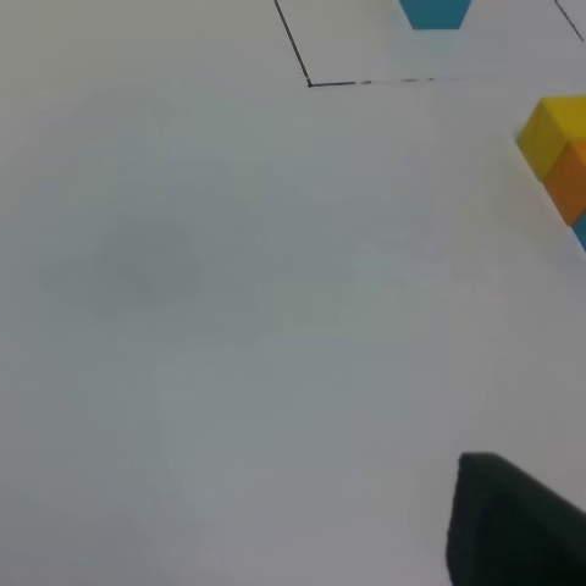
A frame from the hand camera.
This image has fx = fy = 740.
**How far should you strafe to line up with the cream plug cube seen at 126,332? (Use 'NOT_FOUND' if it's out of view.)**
NOT_FOUND

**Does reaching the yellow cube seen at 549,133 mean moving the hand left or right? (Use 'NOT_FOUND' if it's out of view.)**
right

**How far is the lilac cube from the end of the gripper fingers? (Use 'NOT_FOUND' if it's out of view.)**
NOT_FOUND

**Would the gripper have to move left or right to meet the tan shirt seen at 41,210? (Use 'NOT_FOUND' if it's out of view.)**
NOT_FOUND

